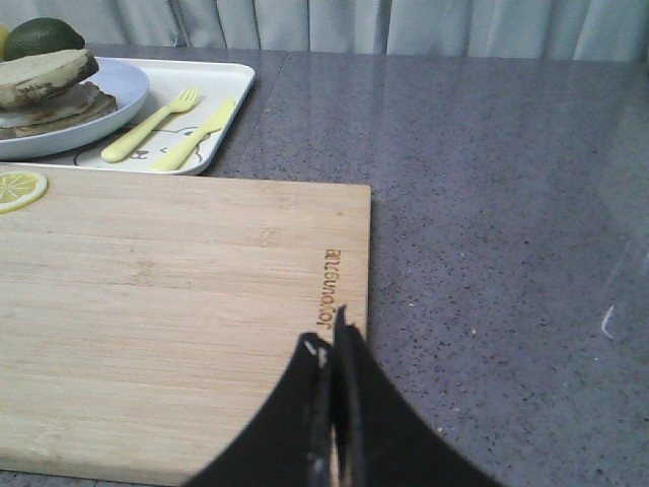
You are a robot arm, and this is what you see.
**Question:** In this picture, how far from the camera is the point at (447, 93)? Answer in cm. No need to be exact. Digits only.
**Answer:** 59

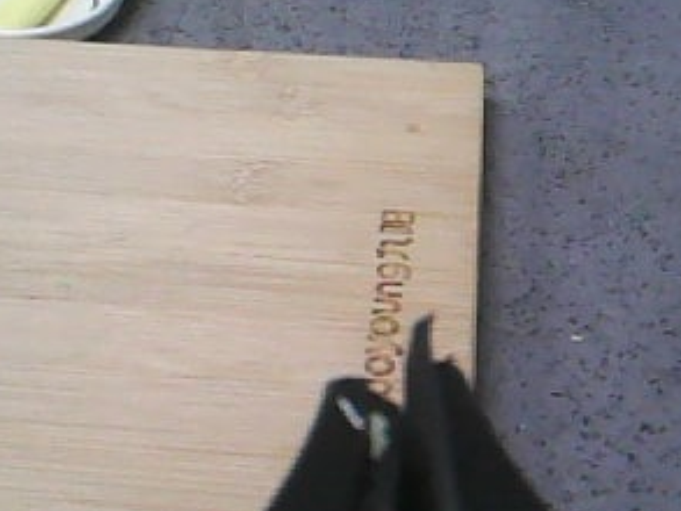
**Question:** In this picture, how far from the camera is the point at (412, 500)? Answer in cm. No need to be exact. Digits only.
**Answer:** 10

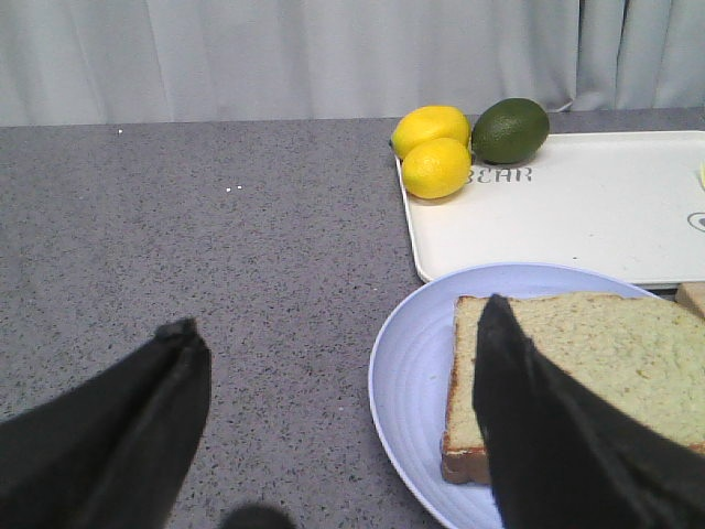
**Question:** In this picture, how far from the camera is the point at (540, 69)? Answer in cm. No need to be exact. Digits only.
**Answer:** 69

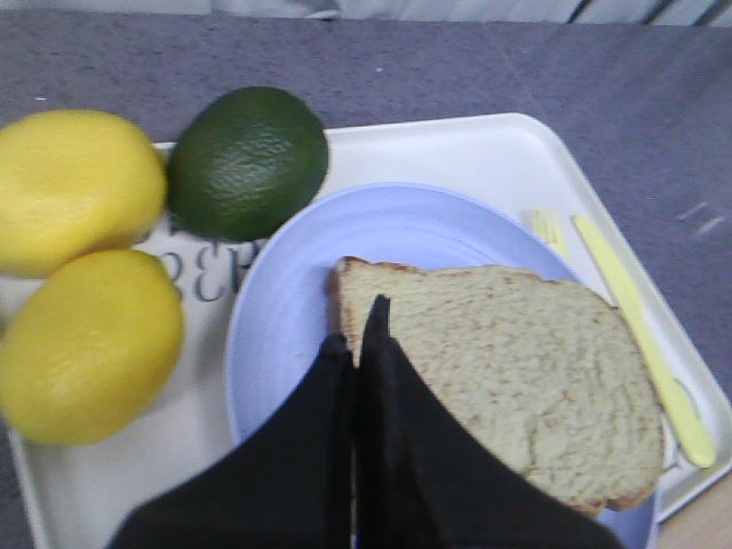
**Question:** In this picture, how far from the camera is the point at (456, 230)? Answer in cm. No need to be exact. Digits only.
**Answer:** 35

